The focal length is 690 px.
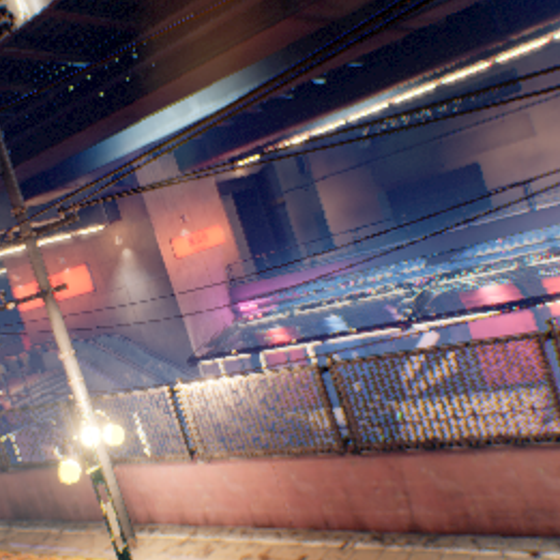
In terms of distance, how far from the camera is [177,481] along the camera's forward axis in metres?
10.5

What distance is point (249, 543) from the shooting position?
31.3ft

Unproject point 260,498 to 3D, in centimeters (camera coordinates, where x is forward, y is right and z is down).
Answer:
(975, -35, 306)

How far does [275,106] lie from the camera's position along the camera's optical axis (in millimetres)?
32961

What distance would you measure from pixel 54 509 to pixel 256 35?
10.3 m

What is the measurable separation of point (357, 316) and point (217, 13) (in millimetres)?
20020

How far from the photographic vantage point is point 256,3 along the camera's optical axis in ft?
45.7

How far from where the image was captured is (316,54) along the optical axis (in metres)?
4.28

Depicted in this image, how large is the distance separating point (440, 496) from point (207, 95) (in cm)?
1610

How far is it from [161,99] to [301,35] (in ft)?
12.3

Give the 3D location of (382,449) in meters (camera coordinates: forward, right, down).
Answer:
(8.64, 1.13, 2.03)

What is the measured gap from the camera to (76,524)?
38.6 ft

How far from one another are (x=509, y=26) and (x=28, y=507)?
24483mm

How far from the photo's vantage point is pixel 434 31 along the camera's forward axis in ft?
95.6

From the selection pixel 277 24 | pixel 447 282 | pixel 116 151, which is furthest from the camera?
pixel 116 151

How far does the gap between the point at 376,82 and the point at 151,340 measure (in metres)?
16.4

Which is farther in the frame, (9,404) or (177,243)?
(177,243)

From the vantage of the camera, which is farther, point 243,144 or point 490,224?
point 243,144

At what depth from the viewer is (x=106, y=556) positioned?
33.5ft

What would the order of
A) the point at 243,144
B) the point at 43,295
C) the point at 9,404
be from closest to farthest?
the point at 43,295 → the point at 9,404 → the point at 243,144

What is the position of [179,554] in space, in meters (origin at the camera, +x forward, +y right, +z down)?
(9.71, -1.50, 3.92)

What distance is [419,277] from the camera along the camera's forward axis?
3254 cm

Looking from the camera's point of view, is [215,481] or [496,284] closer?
[215,481]
